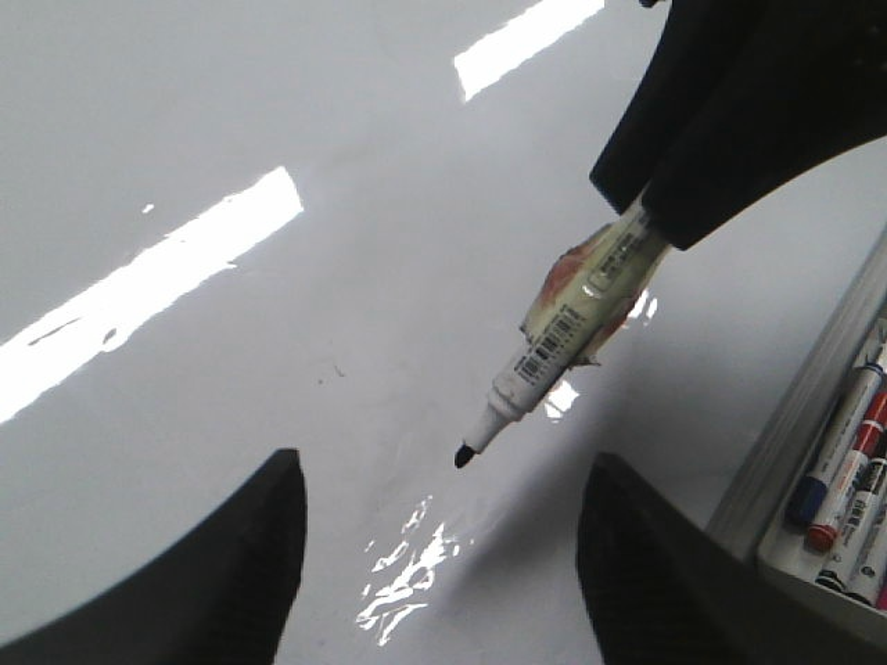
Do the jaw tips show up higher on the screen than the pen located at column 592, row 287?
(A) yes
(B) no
B
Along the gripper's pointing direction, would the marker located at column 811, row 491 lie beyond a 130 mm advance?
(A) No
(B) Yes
B
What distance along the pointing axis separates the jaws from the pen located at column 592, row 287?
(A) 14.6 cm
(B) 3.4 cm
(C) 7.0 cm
C
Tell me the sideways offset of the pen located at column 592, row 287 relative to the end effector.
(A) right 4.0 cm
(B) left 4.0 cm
A
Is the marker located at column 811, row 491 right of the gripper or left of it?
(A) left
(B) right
B
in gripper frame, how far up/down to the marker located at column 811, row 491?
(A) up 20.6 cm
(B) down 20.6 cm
B
